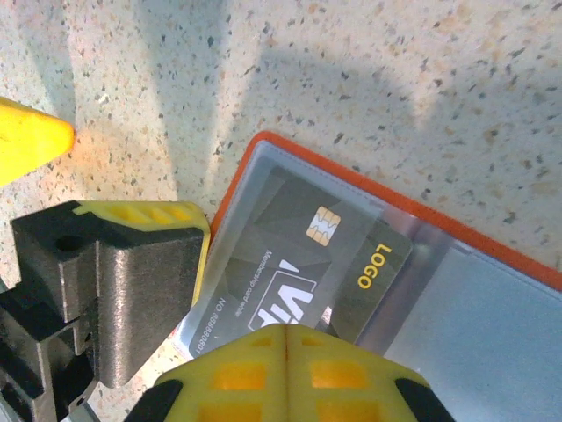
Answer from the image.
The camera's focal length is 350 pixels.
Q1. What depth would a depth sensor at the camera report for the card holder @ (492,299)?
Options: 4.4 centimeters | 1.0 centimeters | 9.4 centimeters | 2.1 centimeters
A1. 9.4 centimeters

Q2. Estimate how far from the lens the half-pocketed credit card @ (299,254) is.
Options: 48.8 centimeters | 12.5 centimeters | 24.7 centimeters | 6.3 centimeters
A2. 12.5 centimeters

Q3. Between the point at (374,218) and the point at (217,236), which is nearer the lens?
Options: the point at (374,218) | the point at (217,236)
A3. the point at (374,218)

